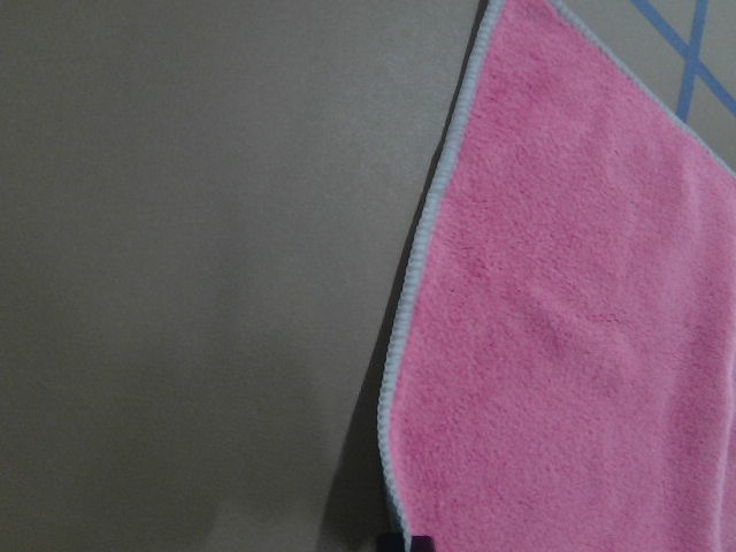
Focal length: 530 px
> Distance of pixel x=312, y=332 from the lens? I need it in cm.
16.4 cm
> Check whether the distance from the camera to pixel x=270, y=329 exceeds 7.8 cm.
yes
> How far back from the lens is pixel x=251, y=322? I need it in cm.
15.5 cm
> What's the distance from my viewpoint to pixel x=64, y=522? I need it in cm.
12.8 cm
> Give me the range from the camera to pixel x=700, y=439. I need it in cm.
24.9 cm
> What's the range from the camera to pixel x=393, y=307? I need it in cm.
18.0 cm
